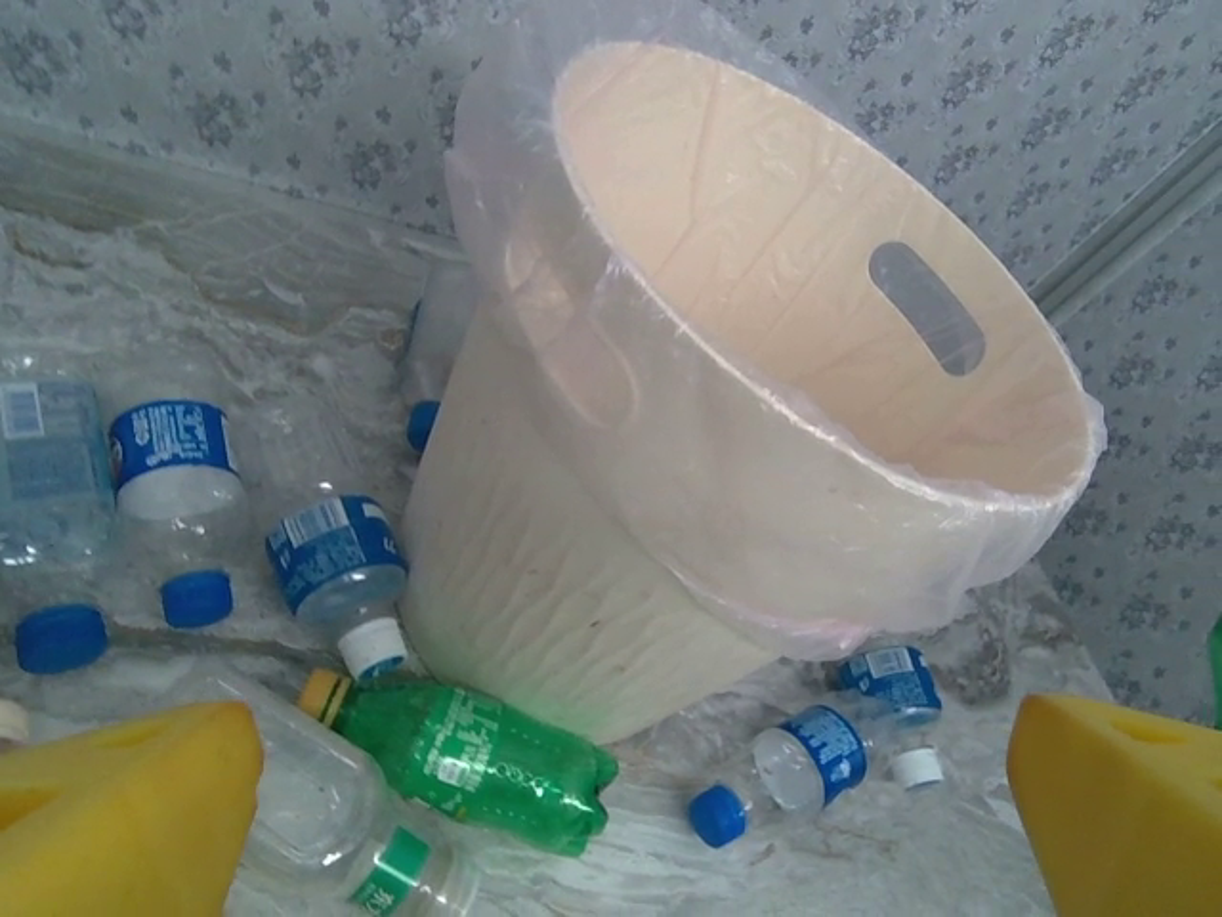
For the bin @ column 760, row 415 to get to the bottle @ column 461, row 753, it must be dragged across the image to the left.
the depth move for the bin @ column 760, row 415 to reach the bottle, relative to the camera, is farther
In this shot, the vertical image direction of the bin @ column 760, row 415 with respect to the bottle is up.
